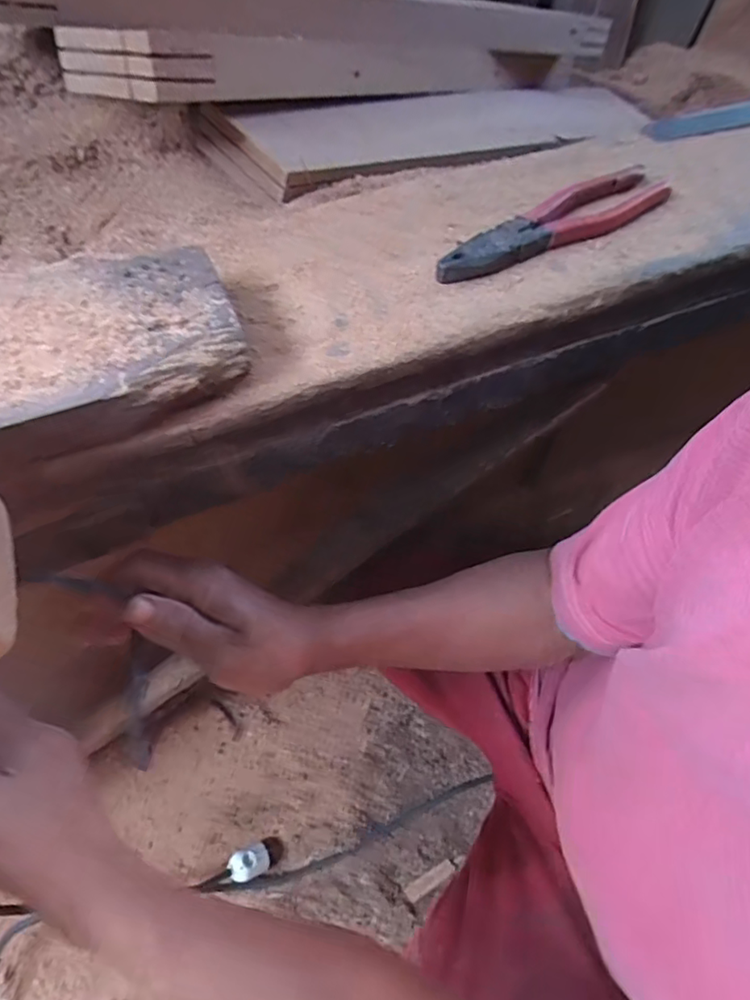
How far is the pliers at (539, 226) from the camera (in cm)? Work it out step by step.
Opposite edges: (435, 269), (670, 186)
Physical size across the view ≈ 17.3 cm
Size in the image = √((670 - 435)² + (269 - 186)²) = 249 px
Focal length ≈ 590 px
Distance = focal length × physical size / size in the image = 590 × 17.3 / 249 = 41.0 cm
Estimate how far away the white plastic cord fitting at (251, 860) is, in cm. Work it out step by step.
Opposite edges: (226, 870), (269, 852)
Physical size across the view ≈ 5.8 cm
Size in the image = √((269 - 226)² + (870 - 852)²) = 47 px
Distance = focal length × physical size / size in the image = 590 × 5.8 / 47 = 72.8 cm
